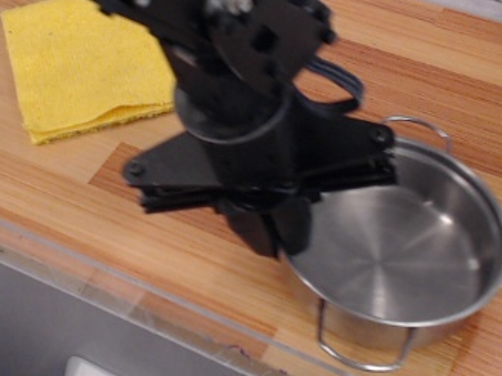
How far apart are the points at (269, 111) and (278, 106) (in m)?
0.003
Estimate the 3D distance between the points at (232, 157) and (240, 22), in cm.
8.5
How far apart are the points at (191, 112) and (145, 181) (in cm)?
5.4
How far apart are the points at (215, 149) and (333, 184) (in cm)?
6.2
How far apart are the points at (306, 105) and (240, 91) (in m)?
0.07
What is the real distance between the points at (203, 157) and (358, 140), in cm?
5.8
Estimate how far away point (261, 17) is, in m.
0.26
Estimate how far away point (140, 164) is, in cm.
35.3
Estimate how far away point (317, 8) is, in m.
0.28
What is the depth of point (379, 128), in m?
0.34
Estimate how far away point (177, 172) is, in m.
0.35
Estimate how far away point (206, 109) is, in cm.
30.5
